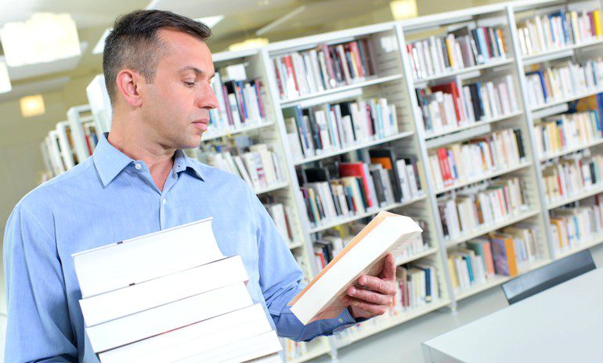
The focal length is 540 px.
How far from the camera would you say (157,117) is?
121cm

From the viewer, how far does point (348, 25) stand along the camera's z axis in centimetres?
525

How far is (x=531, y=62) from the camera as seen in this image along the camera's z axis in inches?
187

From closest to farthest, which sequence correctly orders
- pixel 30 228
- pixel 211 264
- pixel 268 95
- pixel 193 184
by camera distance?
1. pixel 211 264
2. pixel 30 228
3. pixel 193 184
4. pixel 268 95

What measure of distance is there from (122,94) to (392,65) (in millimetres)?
3059

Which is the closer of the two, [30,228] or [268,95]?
[30,228]

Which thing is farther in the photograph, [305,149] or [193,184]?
[305,149]

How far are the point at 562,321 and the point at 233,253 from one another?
1.09 m

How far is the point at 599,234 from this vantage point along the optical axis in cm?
493

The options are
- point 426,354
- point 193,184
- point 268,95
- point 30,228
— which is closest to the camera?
point 30,228

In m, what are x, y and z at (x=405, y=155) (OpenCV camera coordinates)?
(0.80, -0.20, 4.15)

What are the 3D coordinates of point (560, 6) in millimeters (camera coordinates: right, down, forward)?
(2400, -1623, 5020)

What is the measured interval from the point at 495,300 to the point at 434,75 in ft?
5.92

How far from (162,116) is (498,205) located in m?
3.76

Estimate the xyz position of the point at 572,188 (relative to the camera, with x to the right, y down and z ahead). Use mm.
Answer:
(2384, 66, 4770)

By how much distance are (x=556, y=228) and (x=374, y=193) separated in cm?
185

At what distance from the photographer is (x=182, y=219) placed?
1.26m

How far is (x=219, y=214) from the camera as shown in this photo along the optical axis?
1318mm

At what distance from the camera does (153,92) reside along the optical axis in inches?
47.6

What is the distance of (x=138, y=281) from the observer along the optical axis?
0.92m

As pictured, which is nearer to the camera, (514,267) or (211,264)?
(211,264)

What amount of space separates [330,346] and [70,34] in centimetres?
325

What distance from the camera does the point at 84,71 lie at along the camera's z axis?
14.3 feet
